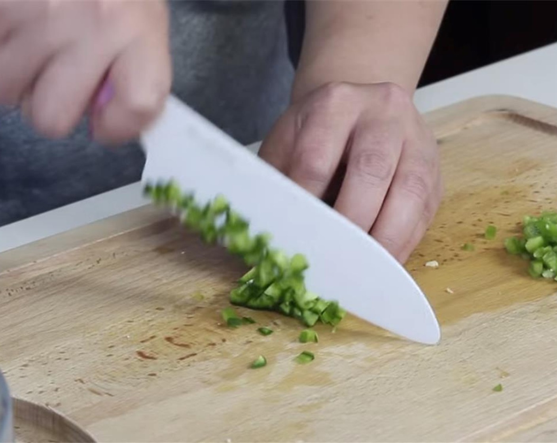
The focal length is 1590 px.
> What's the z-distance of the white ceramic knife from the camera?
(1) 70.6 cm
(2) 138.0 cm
(1) 70.6 cm
